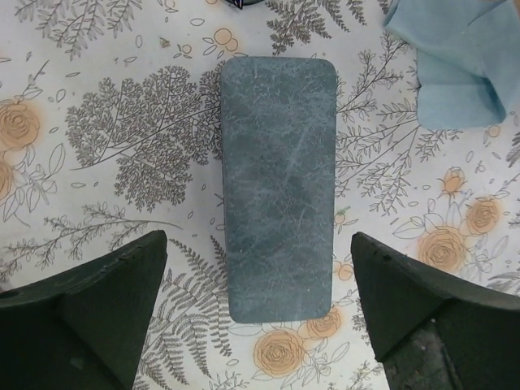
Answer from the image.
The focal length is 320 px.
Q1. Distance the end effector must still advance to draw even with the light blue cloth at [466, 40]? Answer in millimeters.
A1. 143

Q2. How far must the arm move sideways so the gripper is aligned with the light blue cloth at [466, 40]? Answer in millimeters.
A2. right: 144

